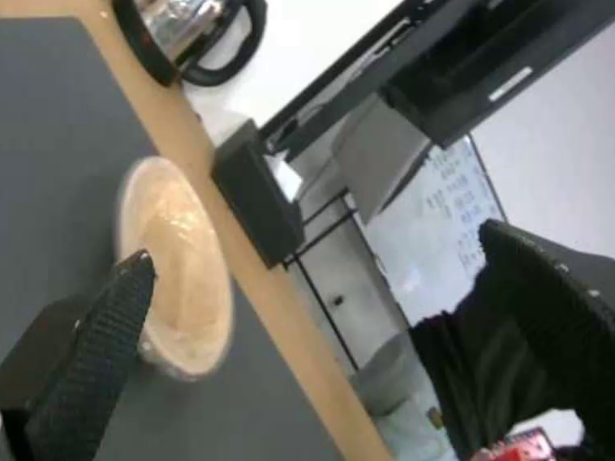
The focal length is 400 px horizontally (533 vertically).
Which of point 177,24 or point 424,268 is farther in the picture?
point 424,268

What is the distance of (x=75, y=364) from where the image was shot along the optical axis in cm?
7.5

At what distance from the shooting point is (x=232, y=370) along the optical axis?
0.508m

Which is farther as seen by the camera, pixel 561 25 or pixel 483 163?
pixel 483 163

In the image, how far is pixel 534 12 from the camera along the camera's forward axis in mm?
852

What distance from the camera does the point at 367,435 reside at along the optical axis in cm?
97.6

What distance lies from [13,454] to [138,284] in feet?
0.146

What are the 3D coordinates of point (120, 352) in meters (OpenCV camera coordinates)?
(-0.046, 0.022, 0.094)

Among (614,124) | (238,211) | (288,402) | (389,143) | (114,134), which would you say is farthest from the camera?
(614,124)

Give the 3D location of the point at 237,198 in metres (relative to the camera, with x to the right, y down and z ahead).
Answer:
(-0.136, -0.046, 0.754)

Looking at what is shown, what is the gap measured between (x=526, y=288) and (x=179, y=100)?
29.48 inches

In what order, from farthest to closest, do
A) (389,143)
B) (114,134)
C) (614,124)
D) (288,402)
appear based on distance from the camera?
(614,124), (389,143), (288,402), (114,134)

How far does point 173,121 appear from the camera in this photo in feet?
2.214

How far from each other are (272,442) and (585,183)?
322.9 centimetres

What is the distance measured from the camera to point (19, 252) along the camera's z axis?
0.906 feet

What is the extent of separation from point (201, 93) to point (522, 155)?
2767 millimetres

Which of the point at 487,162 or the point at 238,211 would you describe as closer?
the point at 238,211

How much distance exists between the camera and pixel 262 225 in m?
0.781

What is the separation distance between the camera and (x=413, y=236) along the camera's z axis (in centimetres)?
297.1

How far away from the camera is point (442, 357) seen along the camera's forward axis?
1306 millimetres

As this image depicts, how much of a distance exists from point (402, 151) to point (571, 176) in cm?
185.7

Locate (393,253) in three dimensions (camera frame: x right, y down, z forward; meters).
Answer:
(0.635, 0.126, 3.017)

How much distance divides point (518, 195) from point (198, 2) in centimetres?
293.0
